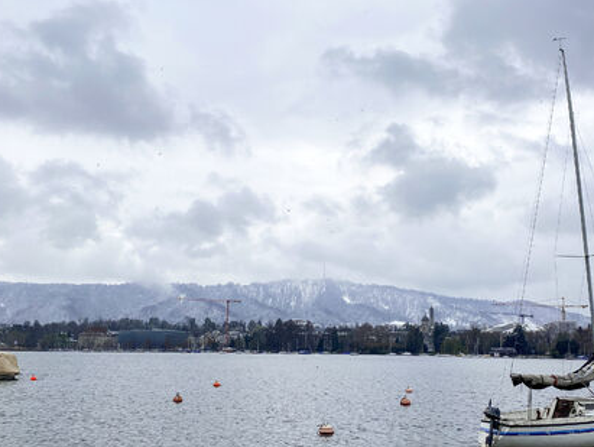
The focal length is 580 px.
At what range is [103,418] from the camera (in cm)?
7629

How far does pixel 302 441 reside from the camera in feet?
198

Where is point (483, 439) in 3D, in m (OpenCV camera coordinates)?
(18.30, 21.22, 55.34)

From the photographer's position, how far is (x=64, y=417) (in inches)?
3027

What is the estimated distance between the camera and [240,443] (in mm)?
59292

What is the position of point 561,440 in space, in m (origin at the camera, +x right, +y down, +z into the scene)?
(25.51, 20.98, 54.22)

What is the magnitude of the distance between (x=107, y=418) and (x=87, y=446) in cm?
2148

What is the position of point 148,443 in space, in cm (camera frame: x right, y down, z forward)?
(-1516, 2249, 5807)

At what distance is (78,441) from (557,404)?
159 ft

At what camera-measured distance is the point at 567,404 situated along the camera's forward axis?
56119 millimetres

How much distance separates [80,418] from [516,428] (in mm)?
54748

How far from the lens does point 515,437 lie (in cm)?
5441

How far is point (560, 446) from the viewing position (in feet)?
178

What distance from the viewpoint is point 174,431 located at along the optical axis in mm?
66126

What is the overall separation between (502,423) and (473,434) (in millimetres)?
13401

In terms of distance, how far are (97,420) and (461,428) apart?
1849 inches

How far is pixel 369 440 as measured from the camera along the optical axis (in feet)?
203

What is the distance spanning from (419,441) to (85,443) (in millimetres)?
34711
